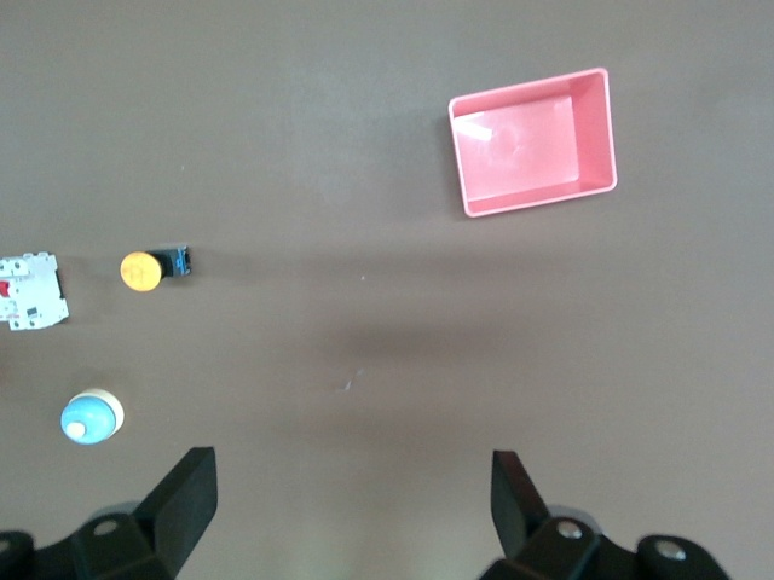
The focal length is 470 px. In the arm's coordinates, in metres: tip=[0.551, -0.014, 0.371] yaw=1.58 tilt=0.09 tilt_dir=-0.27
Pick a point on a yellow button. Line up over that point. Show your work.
Yellow button: pixel (140, 268)
Where the gripper would land: (385, 276)
Gap right in the picture: about -0.239 m
Gap up in the picture: about 0.024 m
Picture right, in the arm's axes = (cos(yaw), sin(yaw)) = (cos(1.58), sin(1.58)) = (-0.009, 1.000)
Picture up, in the arm's axes = (-sin(yaw), cos(yaw)) = (-1.000, -0.009)
Move = gap right * picture right + gap up * picture up = -0.239 * (-0.009, 1.000) + 0.024 * (-1.000, -0.009) = (-0.022, -0.239) m
Goal = tip + move = (0.551, -0.014) + (-0.022, -0.239) = (0.529, -0.253) m
Length of the move = sqrt((-0.022)^2 + (-0.239)^2) = 0.240 m
Already lined up (within 0.02 m)? 0.240 >= 0.02, so no
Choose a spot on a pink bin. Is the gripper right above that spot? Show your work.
Pink bin: pixel (533, 141)
Where the gripper would land: (385, 276)
Gap right in the picture: about 0.160 m
Gap up in the picture: about 0.145 m
Picture right, in the arm's axes = (cos(yaw), sin(yaw)) = (cos(1.58), sin(1.58)) = (-0.009, 1.000)
Picture up, in the arm's axes = (-sin(yaw), cos(yaw)) = (-1.000, -0.009)
Move = gap right * picture right + gap up * picture up = 0.160 * (-0.009, 1.000) + 0.145 * (-1.000, -0.009) = (-0.146, 0.159) m
Goal = tip + move = (0.551, -0.014) + (-0.146, 0.159) = (0.405, 0.145) m
Length of the move = sqrt((-0.146)^2 + 0.159^2) = 0.216 m
Lined up (within 0.02 m)? 0.216 >= 0.02, so no
